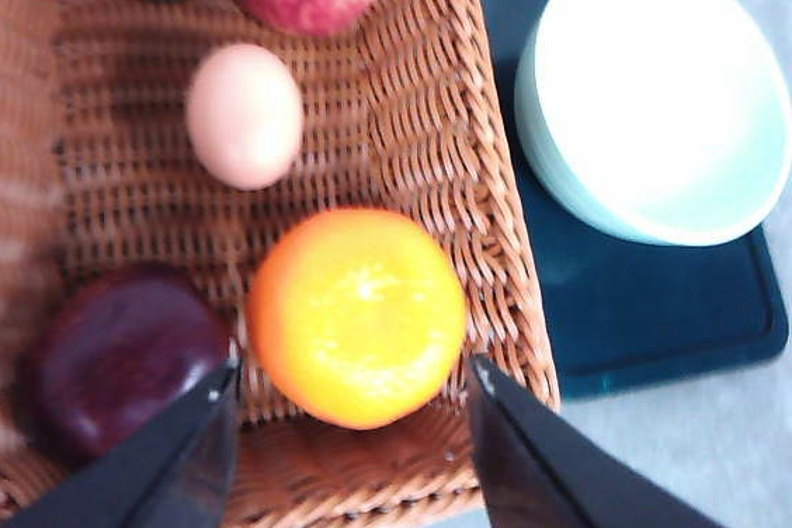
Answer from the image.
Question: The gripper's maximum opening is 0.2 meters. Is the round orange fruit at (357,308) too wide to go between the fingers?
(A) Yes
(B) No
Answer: B

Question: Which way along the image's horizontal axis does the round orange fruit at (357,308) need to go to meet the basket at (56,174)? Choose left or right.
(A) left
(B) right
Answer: A

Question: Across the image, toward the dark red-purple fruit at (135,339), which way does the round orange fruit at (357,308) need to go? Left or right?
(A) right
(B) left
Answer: B

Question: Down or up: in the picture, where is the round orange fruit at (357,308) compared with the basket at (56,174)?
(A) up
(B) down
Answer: B

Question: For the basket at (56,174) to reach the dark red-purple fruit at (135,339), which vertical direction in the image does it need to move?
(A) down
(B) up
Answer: A

